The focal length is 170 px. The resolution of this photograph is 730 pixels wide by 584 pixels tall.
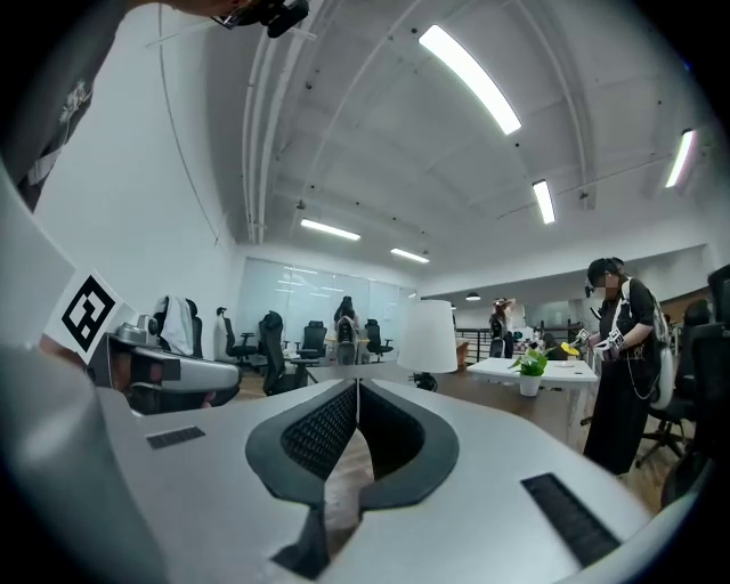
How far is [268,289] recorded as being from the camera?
3638 millimetres

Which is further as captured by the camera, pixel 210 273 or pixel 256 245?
pixel 256 245

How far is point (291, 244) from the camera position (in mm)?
3957

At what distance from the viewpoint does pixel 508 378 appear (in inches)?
34.87

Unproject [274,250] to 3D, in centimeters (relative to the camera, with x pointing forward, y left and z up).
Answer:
(375.7, 212.1, 97.8)

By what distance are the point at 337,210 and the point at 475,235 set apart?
12.531 feet

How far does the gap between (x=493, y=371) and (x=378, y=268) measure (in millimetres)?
4299

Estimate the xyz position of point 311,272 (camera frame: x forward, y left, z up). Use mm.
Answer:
(4159, 1291, 486)

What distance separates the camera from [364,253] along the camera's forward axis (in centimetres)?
490.1

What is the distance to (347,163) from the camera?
101.41 inches

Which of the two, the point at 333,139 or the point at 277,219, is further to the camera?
the point at 277,219

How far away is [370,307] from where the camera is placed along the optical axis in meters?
4.786

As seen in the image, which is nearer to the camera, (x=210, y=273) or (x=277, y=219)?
(x=210, y=273)

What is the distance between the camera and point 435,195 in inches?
123.23

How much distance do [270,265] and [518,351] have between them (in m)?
5.354

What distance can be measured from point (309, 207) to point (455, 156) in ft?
9.764

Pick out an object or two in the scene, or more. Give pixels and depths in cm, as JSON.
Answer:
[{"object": "lamp", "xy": [429, 337], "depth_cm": 38.4}]

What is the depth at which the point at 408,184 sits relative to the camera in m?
2.940
